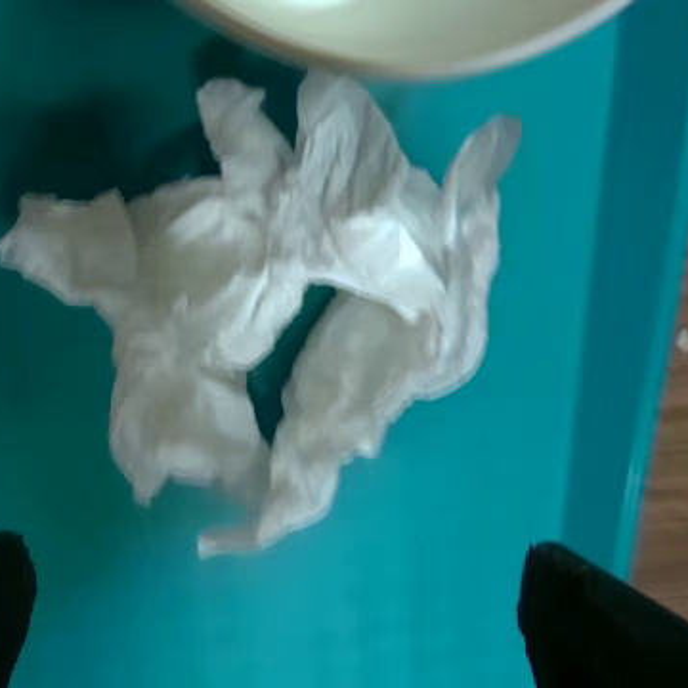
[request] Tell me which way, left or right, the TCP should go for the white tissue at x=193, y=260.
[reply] Going by the photo, left.
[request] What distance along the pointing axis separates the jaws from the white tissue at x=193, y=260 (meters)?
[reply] About 0.051 meters.
